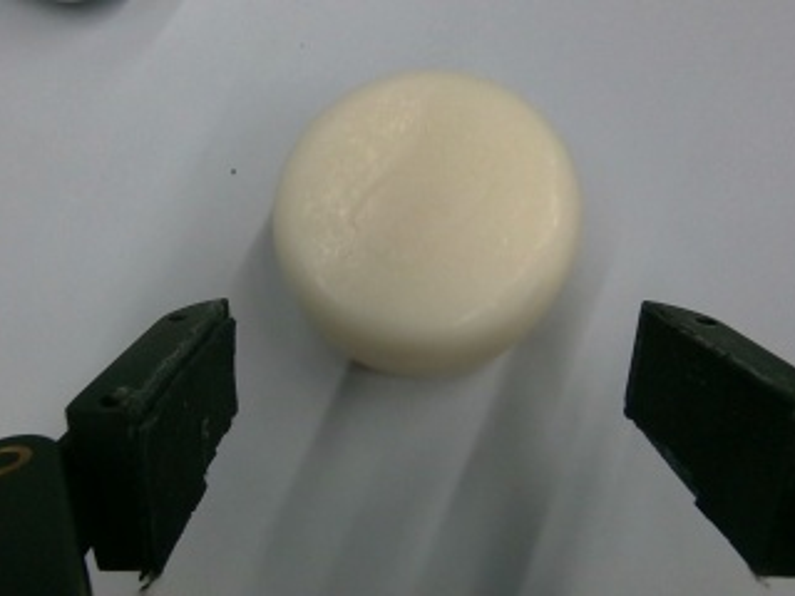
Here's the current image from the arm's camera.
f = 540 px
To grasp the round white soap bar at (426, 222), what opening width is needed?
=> 6.3 cm
